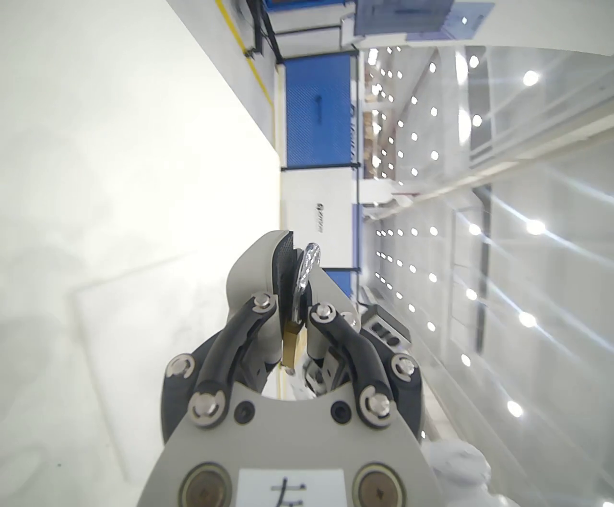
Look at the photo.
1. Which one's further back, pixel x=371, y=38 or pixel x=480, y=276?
pixel x=480, y=276
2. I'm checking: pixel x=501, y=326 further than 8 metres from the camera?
no
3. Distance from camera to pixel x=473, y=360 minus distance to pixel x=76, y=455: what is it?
~4.8 metres
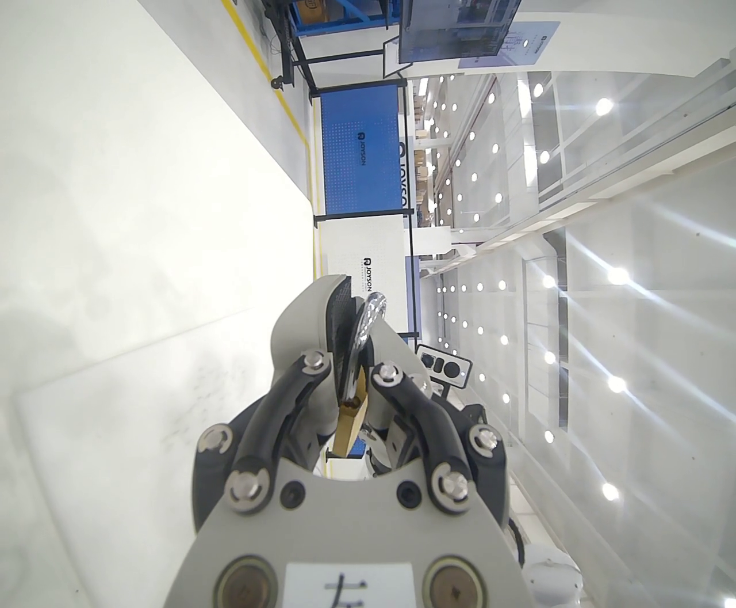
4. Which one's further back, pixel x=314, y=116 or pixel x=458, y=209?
pixel x=458, y=209
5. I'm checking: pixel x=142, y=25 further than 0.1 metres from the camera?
yes
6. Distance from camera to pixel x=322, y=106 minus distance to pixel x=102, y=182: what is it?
~2.9 metres
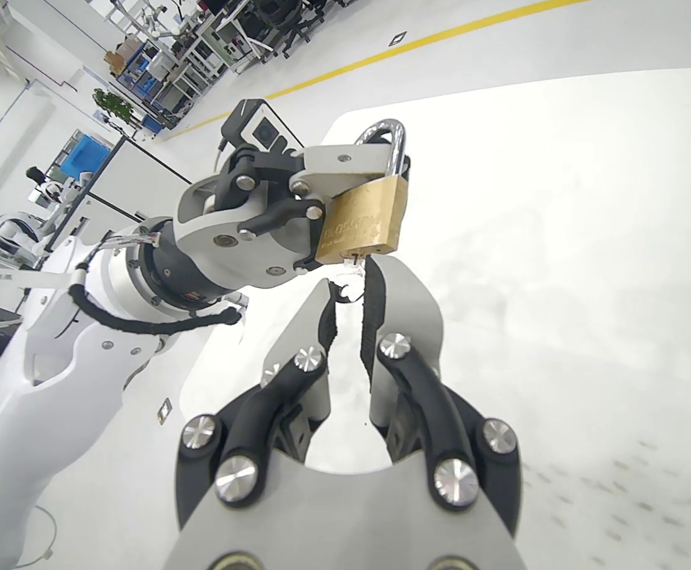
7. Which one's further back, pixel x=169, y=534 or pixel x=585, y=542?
pixel x=169, y=534
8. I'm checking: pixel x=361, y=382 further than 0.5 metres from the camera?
no
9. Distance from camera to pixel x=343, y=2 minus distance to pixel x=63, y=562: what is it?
~1.4 metres
